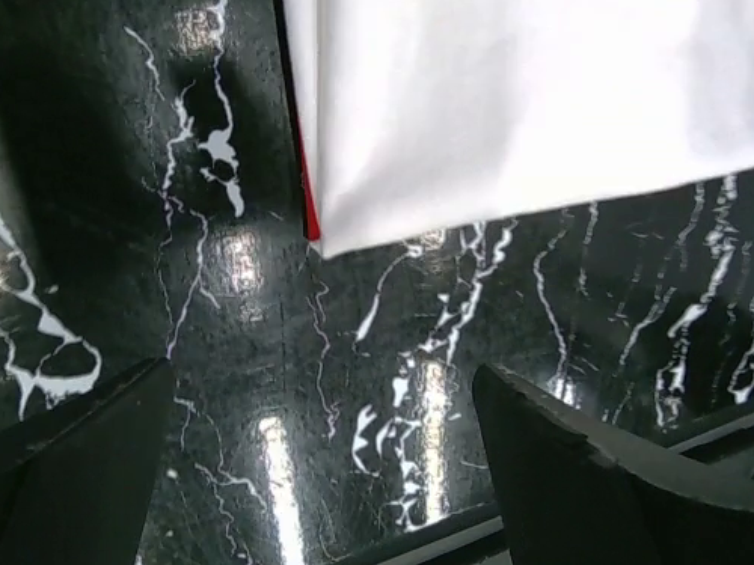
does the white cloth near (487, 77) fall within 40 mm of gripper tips no
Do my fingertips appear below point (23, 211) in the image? yes
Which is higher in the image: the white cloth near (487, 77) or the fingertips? the white cloth near (487, 77)
